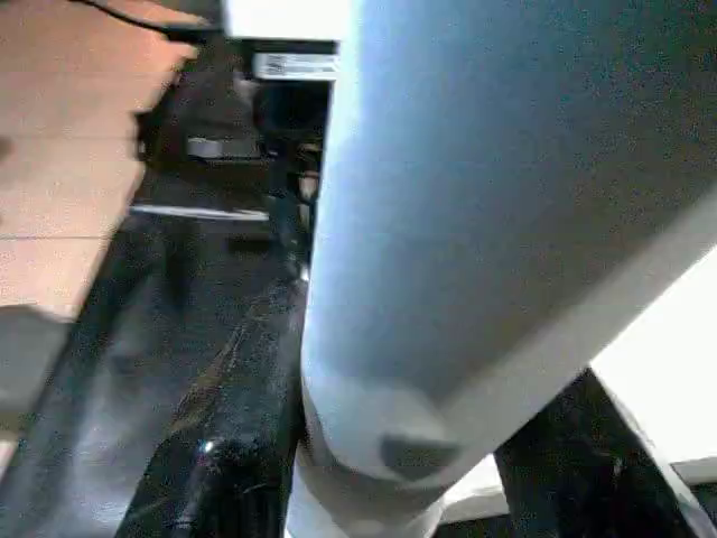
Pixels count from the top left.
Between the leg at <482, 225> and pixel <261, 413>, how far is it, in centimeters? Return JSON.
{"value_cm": 4.2}
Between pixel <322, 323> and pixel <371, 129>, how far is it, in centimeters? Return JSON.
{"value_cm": 3.0}
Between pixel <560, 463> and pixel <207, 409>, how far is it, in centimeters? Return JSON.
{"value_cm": 5.4}
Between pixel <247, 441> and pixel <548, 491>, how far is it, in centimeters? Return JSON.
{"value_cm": 4.9}
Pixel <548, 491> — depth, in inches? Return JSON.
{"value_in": 2.8}
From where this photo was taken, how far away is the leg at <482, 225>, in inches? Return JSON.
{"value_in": 1.7}
